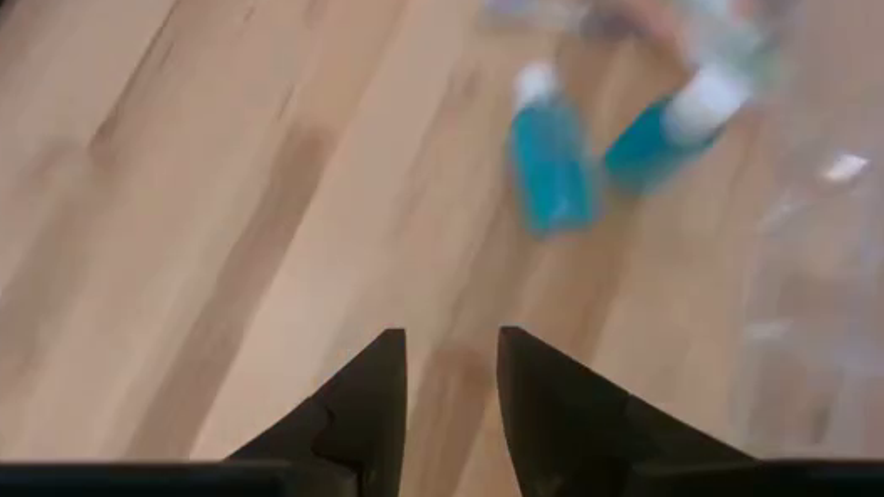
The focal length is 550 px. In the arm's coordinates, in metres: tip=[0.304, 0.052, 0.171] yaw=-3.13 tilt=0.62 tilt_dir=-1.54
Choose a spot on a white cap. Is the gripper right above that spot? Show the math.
White cap: pixel (715, 94)
Where the gripper would land: (433, 382)
Error right in the picture ~ 0.117 m
Error up in the picture ~ 0.114 m
Picture right, in the arm's axes = (cos(yaw), sin(yaw)) = (cos(-3.13), sin(-3.13)) = (-1.000, -0.012)
Picture up, in the arm's axes = (-sin(yaw), cos(yaw)) = (0.012, -1.000)
Move = error right * picture right + error up * picture up = 0.117 * (-1.000, -0.012) + 0.114 * (0.012, -1.000) = (-0.116, -0.115) m
Goal = tip + move = (0.304, 0.052) + (-0.116, -0.115) = (0.188, -0.063) m
Distance to move = sqrt((-0.116)**2 + (-0.115)**2) = 0.163 m
Lined up (within 0.02 m)? 0.163 >= 0.02, so no
